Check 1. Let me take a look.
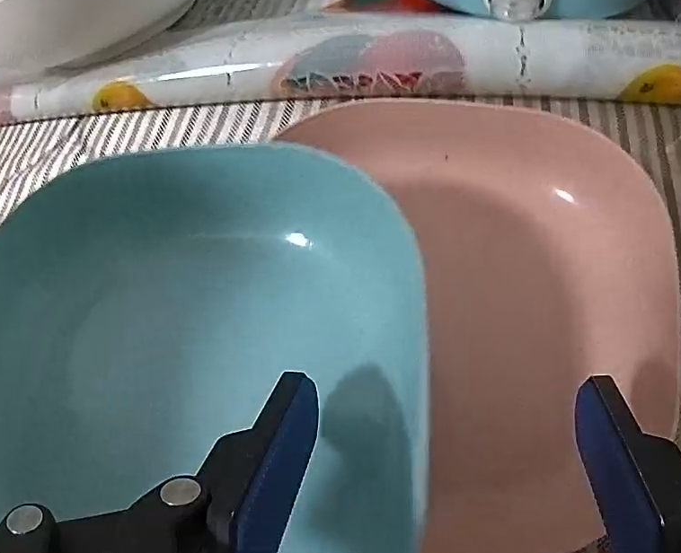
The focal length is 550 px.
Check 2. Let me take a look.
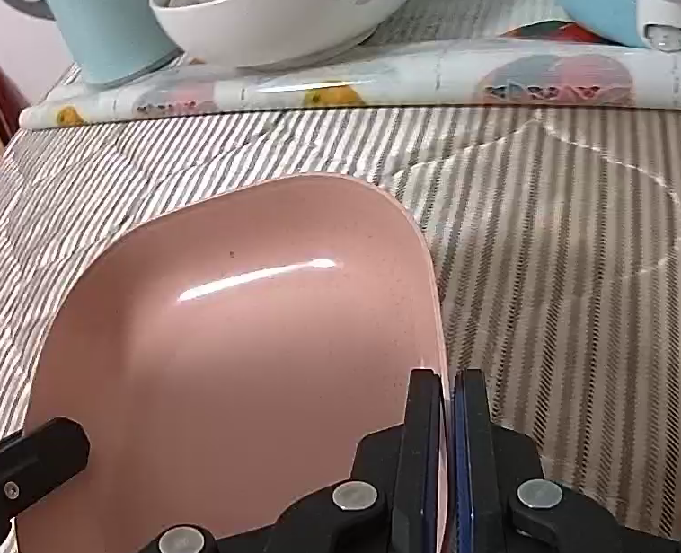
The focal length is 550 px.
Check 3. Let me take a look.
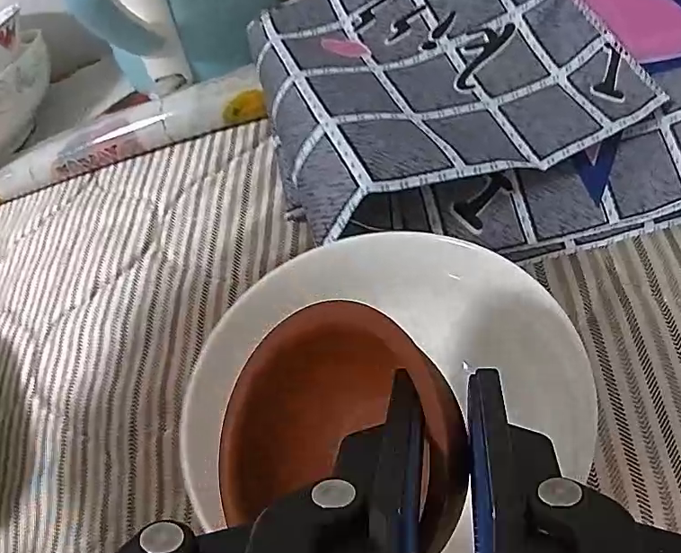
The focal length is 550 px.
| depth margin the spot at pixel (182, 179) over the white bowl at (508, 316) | 16.6 centimetres |
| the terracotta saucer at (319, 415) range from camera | 12.7 centimetres |
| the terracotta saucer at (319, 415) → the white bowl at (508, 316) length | 7.1 centimetres |
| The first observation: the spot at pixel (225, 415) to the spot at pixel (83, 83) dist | 20.0 centimetres |
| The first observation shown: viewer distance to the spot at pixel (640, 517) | 6.8 centimetres |
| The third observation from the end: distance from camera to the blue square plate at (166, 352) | 15.0 centimetres |
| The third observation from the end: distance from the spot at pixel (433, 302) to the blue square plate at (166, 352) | 8.5 centimetres |
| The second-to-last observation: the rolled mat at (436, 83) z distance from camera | 27.3 centimetres |
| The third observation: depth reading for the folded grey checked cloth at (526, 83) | 23.9 centimetres |
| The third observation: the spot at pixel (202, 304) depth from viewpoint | 26.9 centimetres |
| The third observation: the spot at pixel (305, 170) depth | 21.8 centimetres |
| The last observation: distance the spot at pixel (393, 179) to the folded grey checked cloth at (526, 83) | 10.0 centimetres |
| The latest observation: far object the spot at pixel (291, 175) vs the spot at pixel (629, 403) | The spot at pixel (291, 175) |
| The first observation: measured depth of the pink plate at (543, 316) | 16.7 centimetres |
